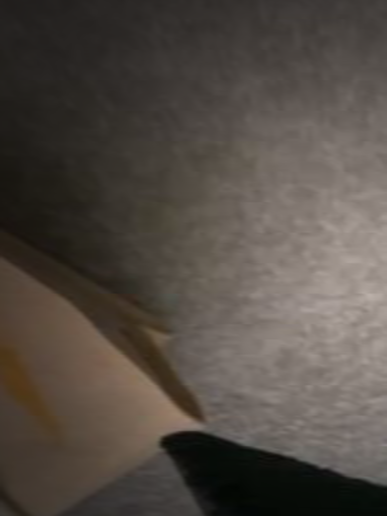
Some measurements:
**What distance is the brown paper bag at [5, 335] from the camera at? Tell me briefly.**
Estimated at 24.5 cm.

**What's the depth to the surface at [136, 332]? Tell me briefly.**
25.8 cm from the camera.

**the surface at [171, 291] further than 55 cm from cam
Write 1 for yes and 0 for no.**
0

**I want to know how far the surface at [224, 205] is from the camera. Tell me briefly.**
About 27.4 cm from the camera.

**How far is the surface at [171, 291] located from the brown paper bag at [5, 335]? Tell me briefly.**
The distance is about 6.6 cm.

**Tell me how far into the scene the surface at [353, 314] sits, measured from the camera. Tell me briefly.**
The depth is 29.6 cm.

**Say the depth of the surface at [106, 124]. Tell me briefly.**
The surface at [106, 124] sits about 25.9 cm away.

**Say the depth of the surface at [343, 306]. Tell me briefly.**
Roughly 29.4 cm from the viewpoint.

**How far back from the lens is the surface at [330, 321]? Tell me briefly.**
29.7 cm from the camera.

